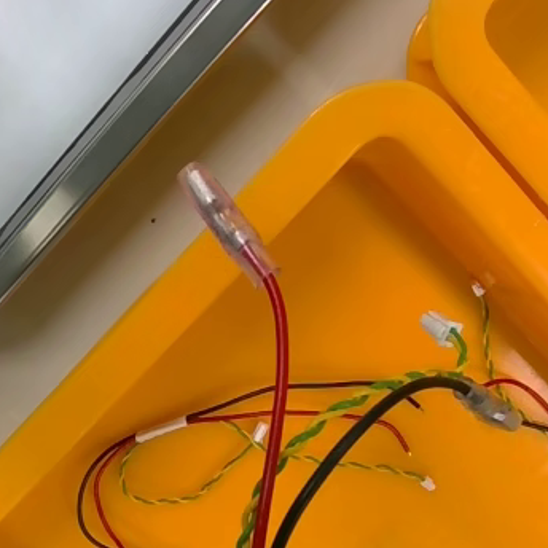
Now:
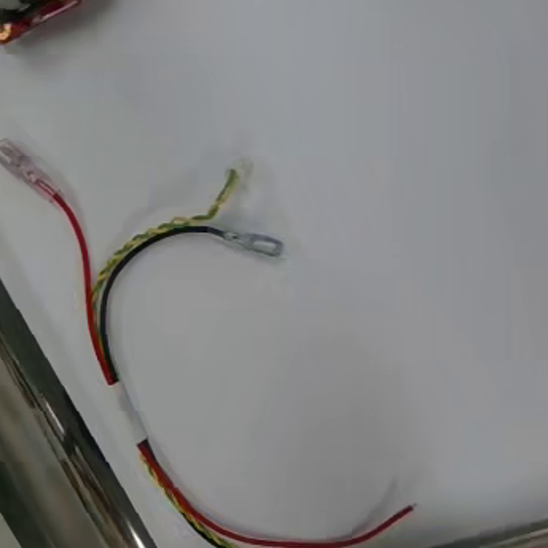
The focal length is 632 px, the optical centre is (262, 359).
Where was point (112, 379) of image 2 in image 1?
out of view
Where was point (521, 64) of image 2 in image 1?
out of view
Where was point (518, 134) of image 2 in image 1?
out of view
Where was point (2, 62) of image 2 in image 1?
out of view
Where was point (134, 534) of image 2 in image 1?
out of view
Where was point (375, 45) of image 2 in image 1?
out of view
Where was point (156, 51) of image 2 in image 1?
out of view
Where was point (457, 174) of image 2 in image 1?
out of view
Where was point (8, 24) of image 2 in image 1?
out of view
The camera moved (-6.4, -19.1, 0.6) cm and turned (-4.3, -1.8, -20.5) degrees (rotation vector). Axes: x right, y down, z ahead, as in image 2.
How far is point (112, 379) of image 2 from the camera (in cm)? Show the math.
Same point in image 1: out of view, so can't triangulate
Depth by eye: about 21.3 cm
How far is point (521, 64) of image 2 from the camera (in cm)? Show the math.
Same point in image 1: out of view, so can't triangulate
Depth by eye: about 16.3 cm
